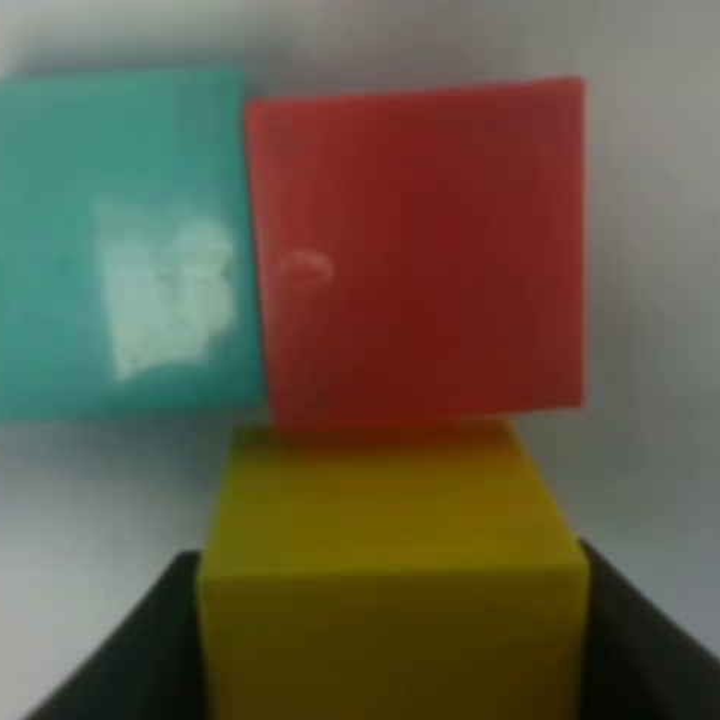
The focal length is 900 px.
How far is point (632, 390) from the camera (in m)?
0.147
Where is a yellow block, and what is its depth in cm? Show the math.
Pixel: (393, 578)
Opposite edges: (198, 571), (588, 571)
Size in pixels = 588 − 198 = 390 px
True size ≈ 4.2 cm
Depth = focal length × true size ÷ size in pixels = 900 × 4.2 ÷ 390 = 9.7 cm
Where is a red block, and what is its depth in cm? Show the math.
Pixel: (416, 249)
Opposite edges: (413, 92), (437, 421)
Size in pixels = √((437 − 413)² + (421 − 92)²) = 330 px
True size ≈ 3.9 cm
Depth = focal length × true size ÷ size in pixels = 900 × 3.9 ÷ 330 = 10.6 cm
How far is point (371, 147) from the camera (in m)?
0.103
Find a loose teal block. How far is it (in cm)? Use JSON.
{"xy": [87, 240], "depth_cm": 10.9}
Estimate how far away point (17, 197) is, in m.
0.108
